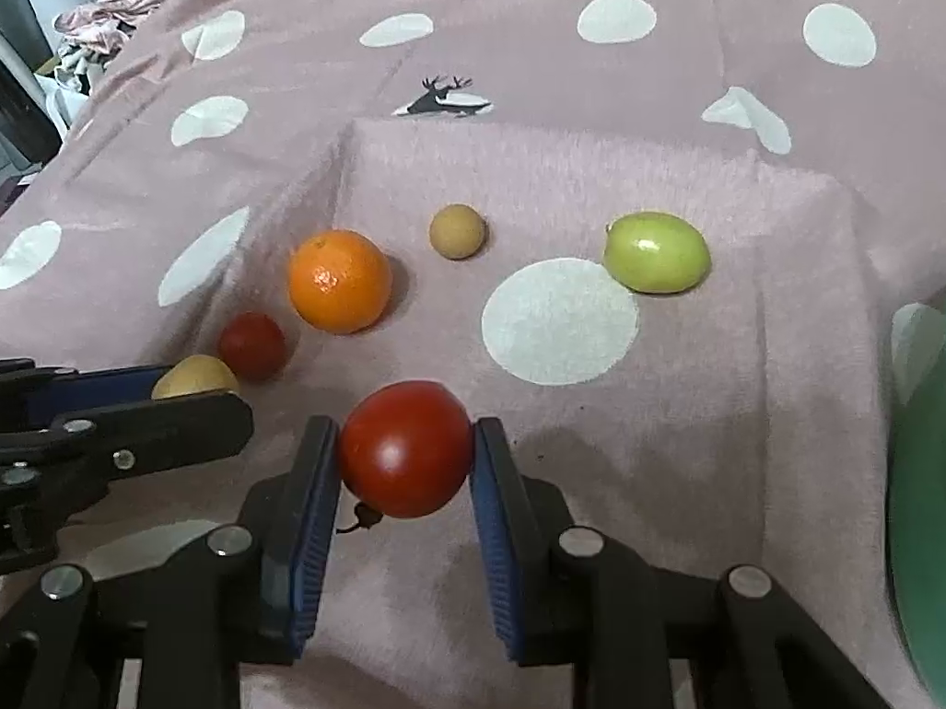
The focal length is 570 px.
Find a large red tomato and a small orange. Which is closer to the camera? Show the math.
Large red tomato: at (409, 440), depth ≈ 10.5 cm
Small orange: at (338, 270), depth ≈ 23.7 cm
Comparison: 10.5 < 23.7
Answer: large red tomato
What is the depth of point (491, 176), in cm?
29.0
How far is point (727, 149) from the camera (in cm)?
24.8
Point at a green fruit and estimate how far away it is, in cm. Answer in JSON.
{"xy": [655, 253], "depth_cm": 22.0}
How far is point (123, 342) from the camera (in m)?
0.270
